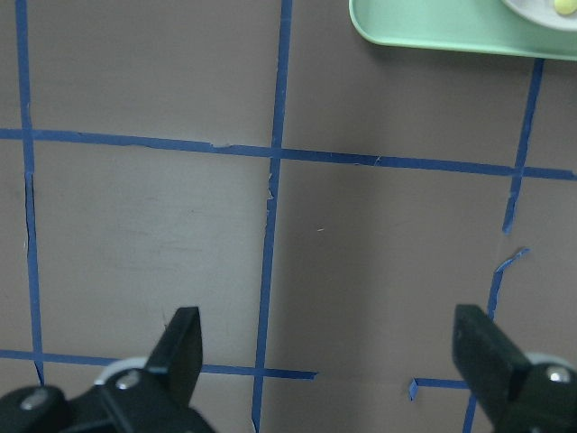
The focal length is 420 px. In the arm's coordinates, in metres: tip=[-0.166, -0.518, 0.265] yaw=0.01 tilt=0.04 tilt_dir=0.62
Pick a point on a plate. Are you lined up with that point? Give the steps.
Plate: pixel (550, 18)
Where the gripper would land: (305, 205)
Error right in the picture ≈ 0.222 m
Error up in the picture ≈ 0.169 m
Picture right, in the arm's axes = (cos(yaw), sin(yaw)) = (cos(0.01), sin(0.01)) = (1.000, 0.010)
Picture up, in the arm's axes = (-sin(yaw), cos(yaw)) = (-0.010, 1.000)
Move = error right × picture right + error up × picture up = 0.222 × (1.000, 0.010) + 0.169 × (-0.010, 1.000) = (0.220, 0.171) m
Goal = tip + move = (-0.166, -0.518) + (0.220, 0.171) = (0.054, -0.347) m
Distance to move = √(0.220² + 0.171²) = 0.279 m
Lined up (within 0.02 m)? 0.279 ≥ 0.02, so no
